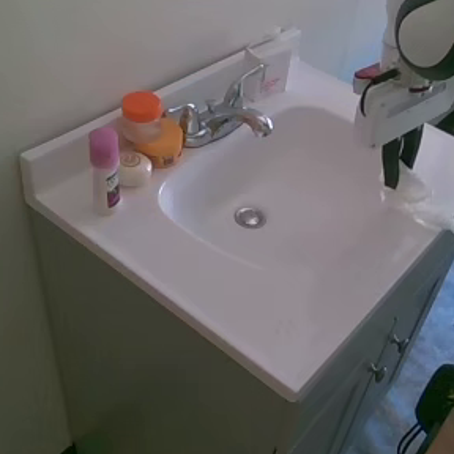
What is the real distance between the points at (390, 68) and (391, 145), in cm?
11.8
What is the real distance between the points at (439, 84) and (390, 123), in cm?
11.6
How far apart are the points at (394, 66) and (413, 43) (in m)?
0.137
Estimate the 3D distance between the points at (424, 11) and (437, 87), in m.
0.241
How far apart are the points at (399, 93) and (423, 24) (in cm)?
16.3
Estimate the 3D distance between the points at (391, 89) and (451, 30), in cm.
16.6
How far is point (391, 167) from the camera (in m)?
0.924
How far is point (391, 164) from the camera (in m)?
0.921
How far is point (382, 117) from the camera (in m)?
0.826
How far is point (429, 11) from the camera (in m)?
0.668
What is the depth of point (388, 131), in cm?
85.1
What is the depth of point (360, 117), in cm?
83.2
